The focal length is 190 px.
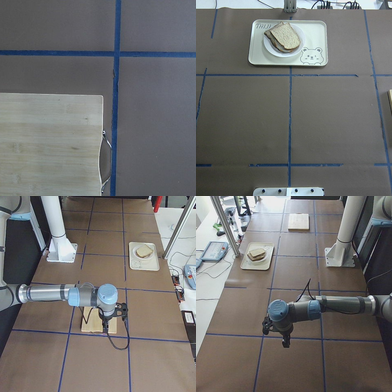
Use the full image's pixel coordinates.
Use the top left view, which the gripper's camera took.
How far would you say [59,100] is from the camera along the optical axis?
0.35 metres

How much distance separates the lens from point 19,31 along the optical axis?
0.37 meters

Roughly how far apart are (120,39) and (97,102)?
127 millimetres

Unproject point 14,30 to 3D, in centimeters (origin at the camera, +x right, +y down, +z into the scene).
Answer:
(-16.2, -13.2, 36.8)

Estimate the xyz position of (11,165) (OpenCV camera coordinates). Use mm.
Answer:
(-161, 125, 353)

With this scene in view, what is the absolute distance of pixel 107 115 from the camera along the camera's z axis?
14.07 inches

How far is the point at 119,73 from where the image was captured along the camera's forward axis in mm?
357

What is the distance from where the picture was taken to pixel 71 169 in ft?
1.14

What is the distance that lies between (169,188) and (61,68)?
304 millimetres

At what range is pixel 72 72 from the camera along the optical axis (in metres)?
0.36

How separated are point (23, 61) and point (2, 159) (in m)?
0.19

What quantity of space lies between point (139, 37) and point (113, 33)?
0.166 ft

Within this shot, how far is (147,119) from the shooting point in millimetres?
354

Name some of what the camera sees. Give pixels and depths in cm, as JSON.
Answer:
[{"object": "wooden cutting board", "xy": [33, 143], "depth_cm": 35.1}]

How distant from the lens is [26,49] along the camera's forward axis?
0.37m
